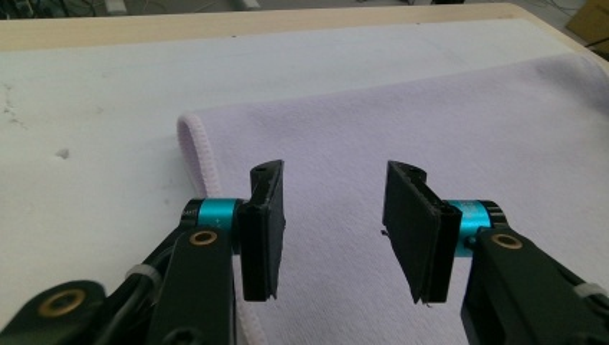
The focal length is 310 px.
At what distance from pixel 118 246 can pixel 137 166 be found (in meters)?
0.044

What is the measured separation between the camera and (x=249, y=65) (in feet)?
0.750

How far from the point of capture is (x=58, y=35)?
0.732ft

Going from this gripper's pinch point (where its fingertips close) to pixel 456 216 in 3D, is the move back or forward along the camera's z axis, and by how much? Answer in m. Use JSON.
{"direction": "back", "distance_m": 0.043}

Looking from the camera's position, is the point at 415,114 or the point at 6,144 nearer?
the point at 6,144

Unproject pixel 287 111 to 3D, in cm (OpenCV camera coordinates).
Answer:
(-1.1, -4.0, 20.6)

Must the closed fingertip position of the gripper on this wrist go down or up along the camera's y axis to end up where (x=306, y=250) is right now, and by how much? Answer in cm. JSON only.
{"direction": "down", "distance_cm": 3.0}

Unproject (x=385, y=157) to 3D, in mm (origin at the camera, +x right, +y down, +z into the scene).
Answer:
(51, -10, 197)

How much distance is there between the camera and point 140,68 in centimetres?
20.4

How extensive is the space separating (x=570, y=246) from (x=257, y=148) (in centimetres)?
19.3

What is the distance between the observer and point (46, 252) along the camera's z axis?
0.126m

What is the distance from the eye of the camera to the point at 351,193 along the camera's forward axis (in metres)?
0.175

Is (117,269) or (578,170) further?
(578,170)

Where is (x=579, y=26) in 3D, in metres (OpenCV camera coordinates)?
(1.927, -1.024, 2.176)

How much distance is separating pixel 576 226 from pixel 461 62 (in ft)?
0.573

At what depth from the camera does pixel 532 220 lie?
7.46 inches

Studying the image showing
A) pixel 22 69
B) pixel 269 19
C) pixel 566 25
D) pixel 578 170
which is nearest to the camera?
pixel 22 69

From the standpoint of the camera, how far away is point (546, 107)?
27.9 centimetres

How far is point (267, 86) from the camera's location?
0.217m

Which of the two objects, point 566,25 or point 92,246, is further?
point 566,25

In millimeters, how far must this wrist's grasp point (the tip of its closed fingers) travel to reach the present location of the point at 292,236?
48

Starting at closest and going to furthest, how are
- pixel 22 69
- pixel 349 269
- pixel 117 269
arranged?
pixel 117 269 < pixel 349 269 < pixel 22 69

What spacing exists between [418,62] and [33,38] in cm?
29.8

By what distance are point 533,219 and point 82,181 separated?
9.91 inches

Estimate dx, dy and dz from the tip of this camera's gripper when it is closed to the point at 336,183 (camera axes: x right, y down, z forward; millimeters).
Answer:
(9, -1, 64)

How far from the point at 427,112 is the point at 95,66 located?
0.230m

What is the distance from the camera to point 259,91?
21.3cm
